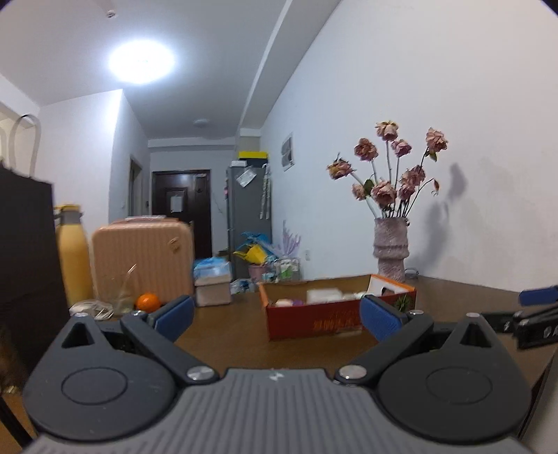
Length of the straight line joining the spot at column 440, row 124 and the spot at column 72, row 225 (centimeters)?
133.1 cm

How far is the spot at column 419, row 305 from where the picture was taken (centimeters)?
59.8 cm

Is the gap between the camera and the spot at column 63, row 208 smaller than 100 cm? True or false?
True

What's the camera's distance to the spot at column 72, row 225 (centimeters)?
61.1 cm

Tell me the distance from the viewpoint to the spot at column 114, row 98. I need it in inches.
95.1 in

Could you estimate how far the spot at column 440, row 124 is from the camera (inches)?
31.7 in

